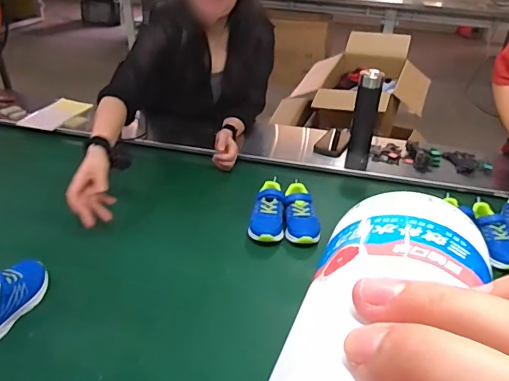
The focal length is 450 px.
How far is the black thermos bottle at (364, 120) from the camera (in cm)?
123.8
